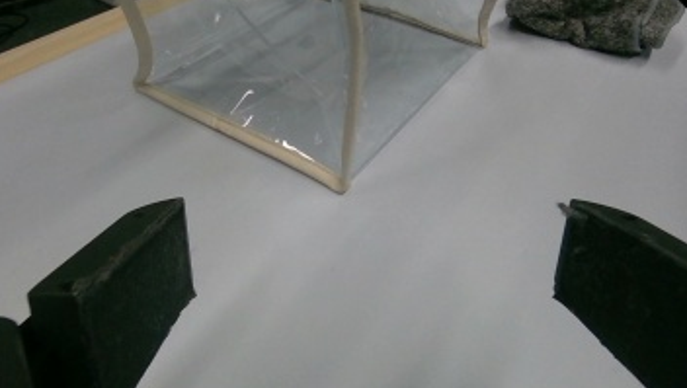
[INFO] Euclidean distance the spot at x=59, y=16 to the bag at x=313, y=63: 203.0 cm
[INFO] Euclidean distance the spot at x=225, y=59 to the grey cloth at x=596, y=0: 35.8 cm
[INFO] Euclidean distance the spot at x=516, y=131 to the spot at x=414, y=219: 12.5 cm
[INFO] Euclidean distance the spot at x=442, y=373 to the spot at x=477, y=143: 17.5 cm
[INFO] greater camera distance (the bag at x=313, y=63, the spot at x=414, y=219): The bag at x=313, y=63
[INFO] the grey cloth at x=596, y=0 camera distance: 40.8 cm
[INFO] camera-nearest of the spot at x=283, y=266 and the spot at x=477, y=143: The spot at x=283, y=266
